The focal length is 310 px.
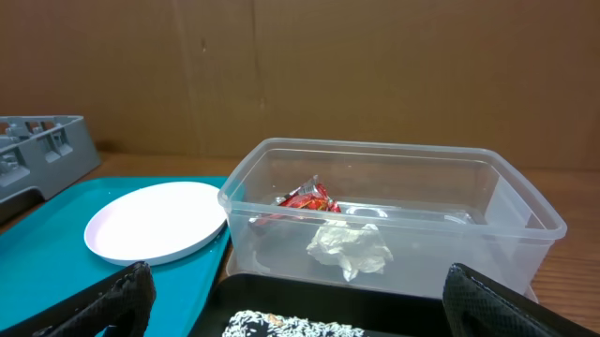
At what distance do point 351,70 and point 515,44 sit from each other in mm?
265

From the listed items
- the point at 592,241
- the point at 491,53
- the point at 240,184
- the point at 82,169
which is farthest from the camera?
the point at 82,169

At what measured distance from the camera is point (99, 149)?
708 millimetres

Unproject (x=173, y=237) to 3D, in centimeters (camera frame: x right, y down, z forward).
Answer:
(-16.2, 9.2, 39.8)

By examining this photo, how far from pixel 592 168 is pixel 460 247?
0.50 metres

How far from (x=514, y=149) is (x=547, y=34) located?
198 millimetres

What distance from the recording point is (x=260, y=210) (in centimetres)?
28.9

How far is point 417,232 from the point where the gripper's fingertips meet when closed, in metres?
0.20

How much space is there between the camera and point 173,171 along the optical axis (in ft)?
1.97

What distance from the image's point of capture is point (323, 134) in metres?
0.61

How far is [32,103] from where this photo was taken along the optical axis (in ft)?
2.23

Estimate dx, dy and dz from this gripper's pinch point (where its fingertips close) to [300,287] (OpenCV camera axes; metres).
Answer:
(0.003, 0.075, 0.181)

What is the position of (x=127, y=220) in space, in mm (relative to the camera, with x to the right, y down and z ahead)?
(-241, 76, 429)

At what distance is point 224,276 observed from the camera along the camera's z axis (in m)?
0.34

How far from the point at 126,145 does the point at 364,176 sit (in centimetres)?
55.1

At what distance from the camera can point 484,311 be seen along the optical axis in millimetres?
75

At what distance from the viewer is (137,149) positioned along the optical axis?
0.69 meters

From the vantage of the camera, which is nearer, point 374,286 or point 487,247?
point 487,247

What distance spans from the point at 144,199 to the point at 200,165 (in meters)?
0.17

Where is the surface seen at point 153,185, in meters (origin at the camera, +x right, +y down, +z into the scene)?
(-0.233, 0.030, 0.491)

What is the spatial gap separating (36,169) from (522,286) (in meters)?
0.67

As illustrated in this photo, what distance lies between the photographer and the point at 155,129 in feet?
2.17

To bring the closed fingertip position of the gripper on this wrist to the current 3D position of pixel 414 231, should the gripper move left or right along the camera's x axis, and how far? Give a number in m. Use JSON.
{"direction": "right", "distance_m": 0.104}

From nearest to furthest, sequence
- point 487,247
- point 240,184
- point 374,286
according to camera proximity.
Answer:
point 487,247 → point 374,286 → point 240,184

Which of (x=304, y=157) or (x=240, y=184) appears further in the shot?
(x=304, y=157)

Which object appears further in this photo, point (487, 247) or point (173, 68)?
point (173, 68)

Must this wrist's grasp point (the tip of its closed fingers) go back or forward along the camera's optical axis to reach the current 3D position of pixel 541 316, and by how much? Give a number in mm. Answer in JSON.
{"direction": "back", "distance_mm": 33}
